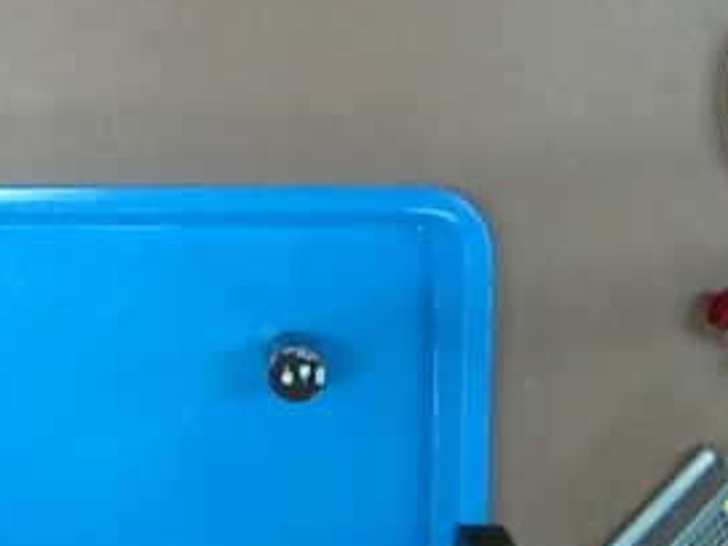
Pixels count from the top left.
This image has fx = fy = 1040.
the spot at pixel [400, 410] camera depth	613 mm
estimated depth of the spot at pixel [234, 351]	596 mm
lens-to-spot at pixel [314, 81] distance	584 mm
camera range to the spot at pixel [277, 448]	606 mm
